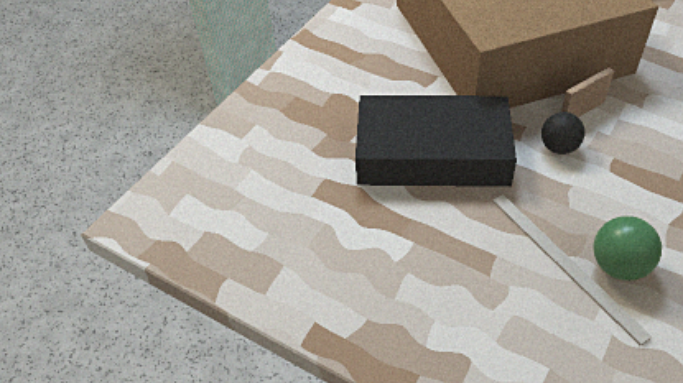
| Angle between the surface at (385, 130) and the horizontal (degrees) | 0 |
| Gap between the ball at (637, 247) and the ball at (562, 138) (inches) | 4.0 |
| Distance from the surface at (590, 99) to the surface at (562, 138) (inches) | 3.3 |
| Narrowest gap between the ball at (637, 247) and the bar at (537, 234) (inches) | 0.5 |
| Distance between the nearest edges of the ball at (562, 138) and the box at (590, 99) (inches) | 0.5 |
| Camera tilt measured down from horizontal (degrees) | 49 |
